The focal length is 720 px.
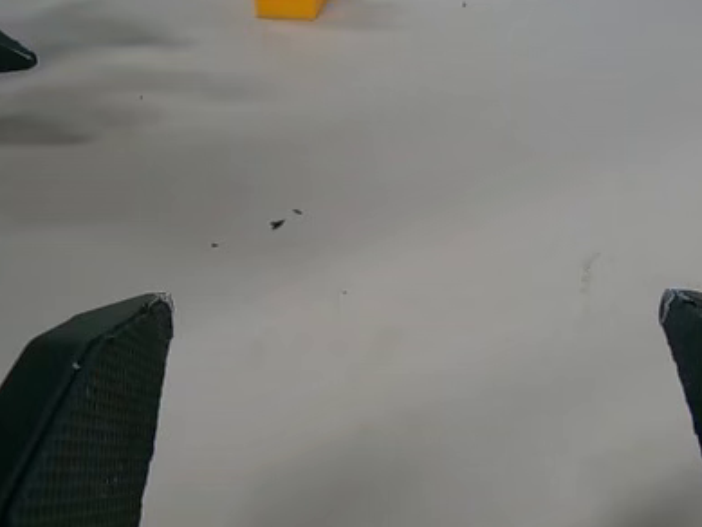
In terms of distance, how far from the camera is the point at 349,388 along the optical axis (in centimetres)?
17.6

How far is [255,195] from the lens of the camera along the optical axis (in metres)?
0.238

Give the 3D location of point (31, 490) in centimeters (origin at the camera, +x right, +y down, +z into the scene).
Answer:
(-2.7, 1.9, 6.1)

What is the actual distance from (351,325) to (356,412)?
0.030 metres

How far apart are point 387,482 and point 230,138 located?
0.506 ft

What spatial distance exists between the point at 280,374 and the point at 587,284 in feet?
0.284

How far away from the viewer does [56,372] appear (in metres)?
0.071

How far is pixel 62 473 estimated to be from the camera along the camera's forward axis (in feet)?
0.216

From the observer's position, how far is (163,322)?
0.321 ft

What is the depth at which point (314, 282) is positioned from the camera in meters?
0.207

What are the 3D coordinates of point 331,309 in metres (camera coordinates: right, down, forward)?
(-0.005, 0.012, 0.198)

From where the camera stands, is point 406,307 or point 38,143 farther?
point 38,143

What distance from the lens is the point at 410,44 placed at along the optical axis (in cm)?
31.1

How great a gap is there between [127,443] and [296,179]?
0.168 meters

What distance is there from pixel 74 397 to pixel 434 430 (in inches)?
4.21

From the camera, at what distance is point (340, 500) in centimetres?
14.7

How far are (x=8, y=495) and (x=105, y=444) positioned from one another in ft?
0.058

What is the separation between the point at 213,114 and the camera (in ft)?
0.907

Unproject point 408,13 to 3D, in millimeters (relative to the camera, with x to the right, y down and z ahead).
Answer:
(28, -118, 334)
